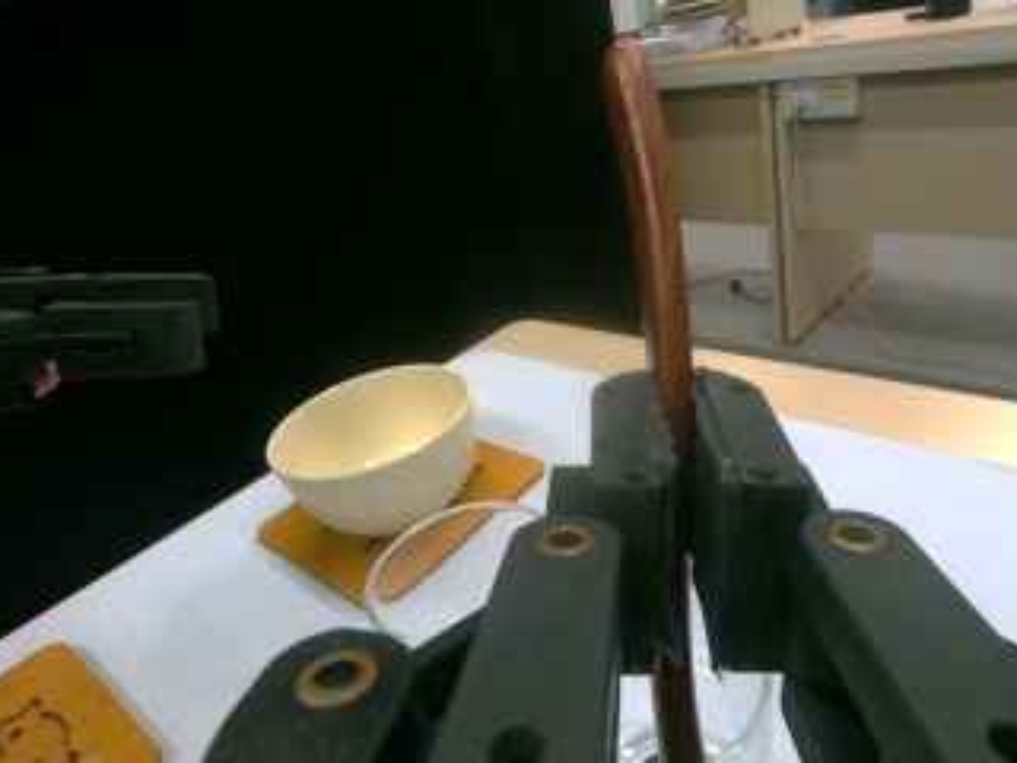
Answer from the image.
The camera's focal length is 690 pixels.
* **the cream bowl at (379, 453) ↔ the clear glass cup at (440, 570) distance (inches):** 4.5
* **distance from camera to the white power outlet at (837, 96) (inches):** 59.8
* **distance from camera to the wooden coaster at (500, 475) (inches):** 17.5
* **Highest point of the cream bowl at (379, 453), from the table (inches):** 2.8
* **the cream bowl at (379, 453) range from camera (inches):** 18.0
